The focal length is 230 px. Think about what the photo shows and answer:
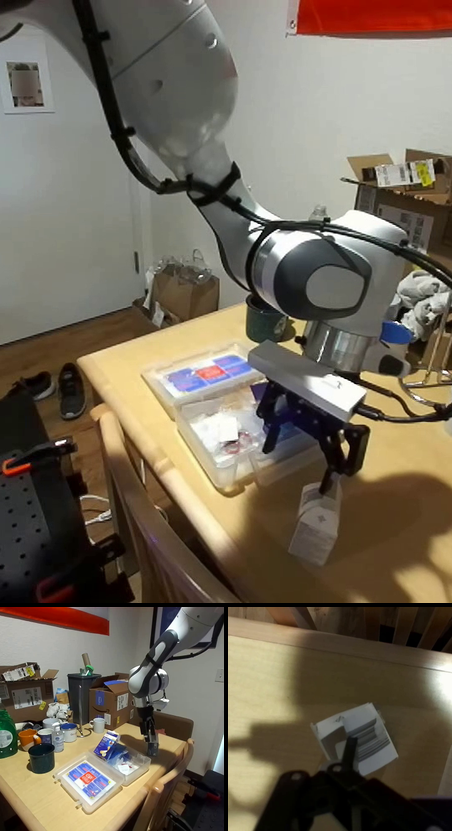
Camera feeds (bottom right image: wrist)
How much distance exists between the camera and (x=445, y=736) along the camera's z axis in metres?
0.26

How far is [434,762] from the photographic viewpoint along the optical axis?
0.26 meters

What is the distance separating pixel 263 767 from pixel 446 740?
0.22 m

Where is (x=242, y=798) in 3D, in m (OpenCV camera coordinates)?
(-0.113, 0.093, 0.291)

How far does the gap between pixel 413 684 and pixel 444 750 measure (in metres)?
0.09

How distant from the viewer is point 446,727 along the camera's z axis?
25.4cm

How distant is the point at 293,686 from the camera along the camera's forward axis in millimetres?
280

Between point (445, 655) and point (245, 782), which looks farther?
point (245, 782)

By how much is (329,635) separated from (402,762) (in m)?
0.17

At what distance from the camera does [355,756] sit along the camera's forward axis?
0.13m

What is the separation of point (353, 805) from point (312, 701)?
0.634 feet

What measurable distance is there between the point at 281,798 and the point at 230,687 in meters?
0.23

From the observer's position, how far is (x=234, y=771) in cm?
29.2

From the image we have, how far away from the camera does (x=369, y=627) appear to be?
0.33 metres

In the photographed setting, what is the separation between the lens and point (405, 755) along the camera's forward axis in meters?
0.26

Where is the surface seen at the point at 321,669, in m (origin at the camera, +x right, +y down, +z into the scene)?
(-0.021, -0.058, 0.275)

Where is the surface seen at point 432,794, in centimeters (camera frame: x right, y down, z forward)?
(10.9, 9.0, 25.8)

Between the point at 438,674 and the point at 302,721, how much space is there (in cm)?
17.0

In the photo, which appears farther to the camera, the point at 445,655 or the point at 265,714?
the point at 265,714

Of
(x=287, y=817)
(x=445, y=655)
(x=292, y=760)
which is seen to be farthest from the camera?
(x=292, y=760)

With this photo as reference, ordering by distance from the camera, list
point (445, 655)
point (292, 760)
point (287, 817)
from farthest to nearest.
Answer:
point (292, 760), point (445, 655), point (287, 817)

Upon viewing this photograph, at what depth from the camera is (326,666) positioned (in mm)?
274

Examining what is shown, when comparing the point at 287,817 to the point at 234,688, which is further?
the point at 234,688
